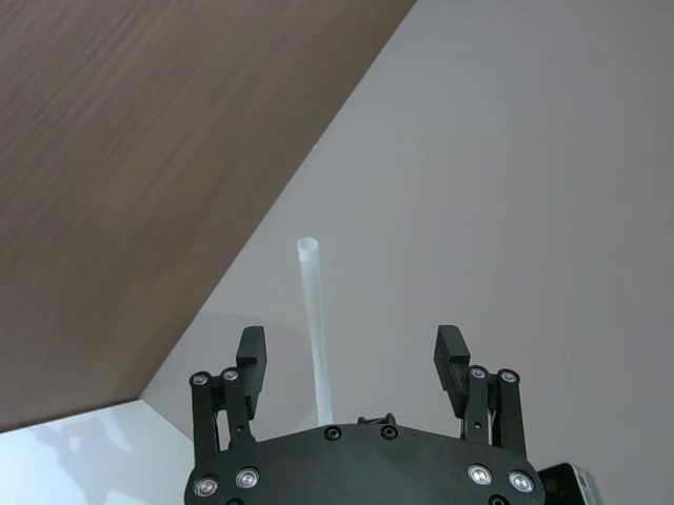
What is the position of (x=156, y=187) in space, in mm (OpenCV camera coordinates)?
(-208, -78, 477)

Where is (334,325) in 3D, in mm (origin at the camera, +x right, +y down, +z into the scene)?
(-3, 126, 738)

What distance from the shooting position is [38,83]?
30.0 centimetres

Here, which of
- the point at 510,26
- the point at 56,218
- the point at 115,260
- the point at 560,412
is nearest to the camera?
the point at 56,218

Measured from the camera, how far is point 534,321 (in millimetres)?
665

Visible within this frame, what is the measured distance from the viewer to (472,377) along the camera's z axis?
15.1 cm

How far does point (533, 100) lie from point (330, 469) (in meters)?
0.767

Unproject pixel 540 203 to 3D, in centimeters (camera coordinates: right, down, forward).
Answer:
(34.1, -8.6, 68.7)

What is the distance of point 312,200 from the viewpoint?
2.528 feet

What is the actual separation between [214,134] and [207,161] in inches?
1.54

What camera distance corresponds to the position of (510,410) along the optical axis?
0.140 metres

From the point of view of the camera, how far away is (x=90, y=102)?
0.344 metres

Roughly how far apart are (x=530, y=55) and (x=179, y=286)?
72.4 cm

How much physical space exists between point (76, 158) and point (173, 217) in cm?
17.9

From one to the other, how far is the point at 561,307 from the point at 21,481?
74.3 centimetres

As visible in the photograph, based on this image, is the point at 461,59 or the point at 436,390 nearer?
the point at 436,390

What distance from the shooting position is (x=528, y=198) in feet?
2.272

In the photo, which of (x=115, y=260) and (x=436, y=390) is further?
(x=436, y=390)

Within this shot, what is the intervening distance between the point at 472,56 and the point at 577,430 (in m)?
0.655

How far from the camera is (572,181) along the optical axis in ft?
2.230

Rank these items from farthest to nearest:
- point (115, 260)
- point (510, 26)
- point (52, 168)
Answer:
point (510, 26)
point (115, 260)
point (52, 168)

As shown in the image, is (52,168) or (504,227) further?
(504,227)

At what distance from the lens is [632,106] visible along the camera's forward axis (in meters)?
0.681
